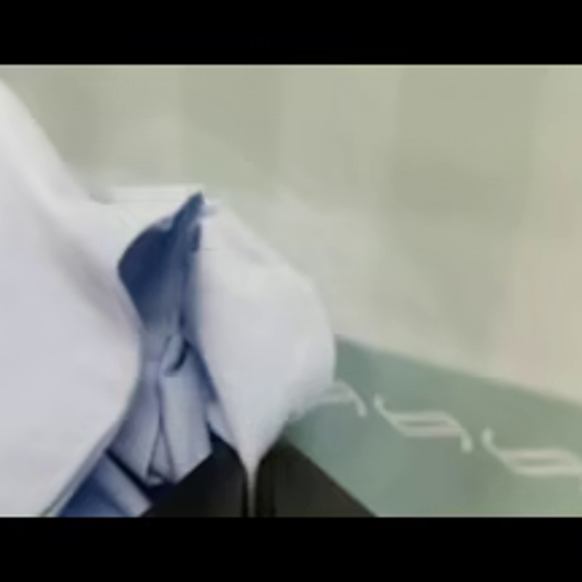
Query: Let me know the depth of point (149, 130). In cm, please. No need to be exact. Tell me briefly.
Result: Measured from the camera, point (149, 130) is 24 cm away.
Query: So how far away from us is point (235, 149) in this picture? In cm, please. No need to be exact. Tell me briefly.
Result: Relative to the camera, point (235, 149) sits at a depth of 21 cm.
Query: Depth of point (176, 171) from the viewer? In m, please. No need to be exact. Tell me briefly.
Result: The range from the camera to point (176, 171) is 0.23 m.
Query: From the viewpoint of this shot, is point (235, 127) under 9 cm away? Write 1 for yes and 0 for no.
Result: 0
